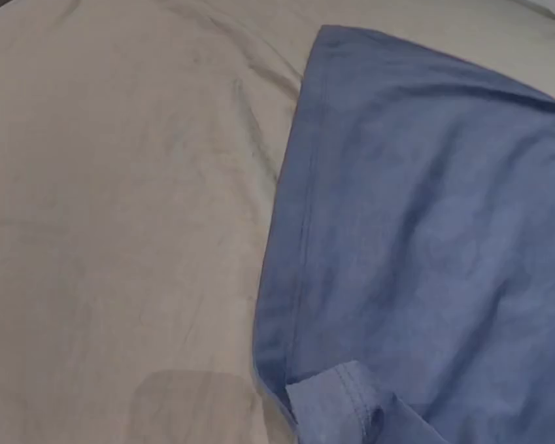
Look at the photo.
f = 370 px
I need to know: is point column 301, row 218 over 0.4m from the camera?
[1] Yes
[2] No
2
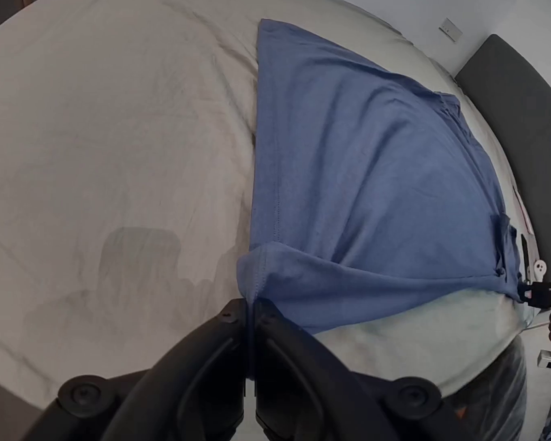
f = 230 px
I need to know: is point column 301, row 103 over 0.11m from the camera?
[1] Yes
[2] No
1
